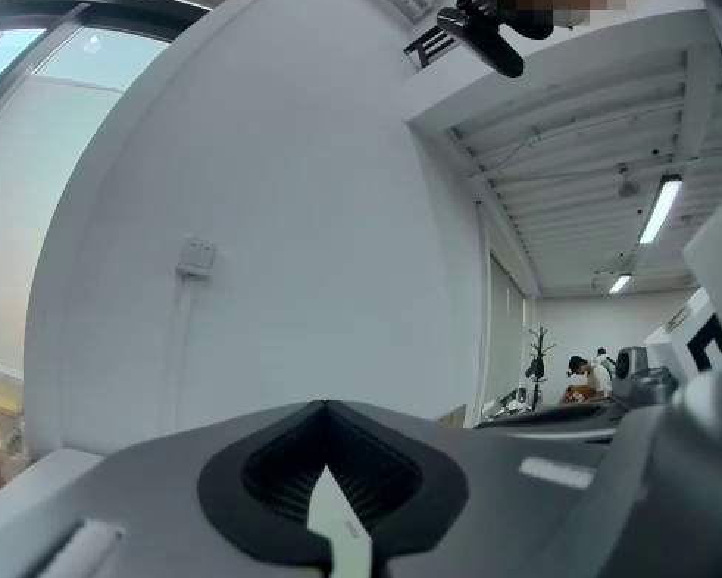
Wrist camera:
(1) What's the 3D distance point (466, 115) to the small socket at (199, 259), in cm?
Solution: approximately 162.4 cm
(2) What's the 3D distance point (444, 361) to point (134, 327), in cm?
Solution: approximately 135.9 cm
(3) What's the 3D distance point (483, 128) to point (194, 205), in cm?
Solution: approximately 207.4 cm
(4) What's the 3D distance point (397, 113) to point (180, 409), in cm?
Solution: approximately 172.8 cm
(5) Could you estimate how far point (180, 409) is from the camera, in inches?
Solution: approximately 14.5 in
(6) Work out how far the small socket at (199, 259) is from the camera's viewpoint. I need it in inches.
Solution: approximately 16.7 in
